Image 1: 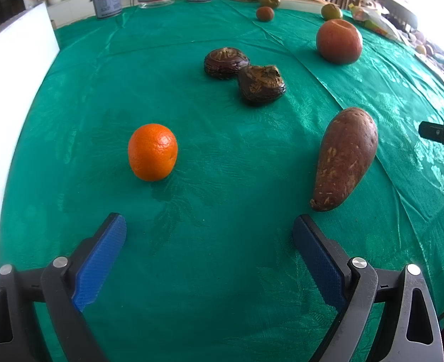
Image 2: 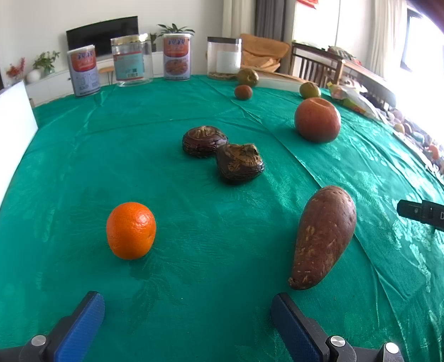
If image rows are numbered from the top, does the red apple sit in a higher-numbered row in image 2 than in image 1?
yes

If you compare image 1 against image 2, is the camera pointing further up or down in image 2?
up

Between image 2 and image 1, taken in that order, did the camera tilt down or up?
down

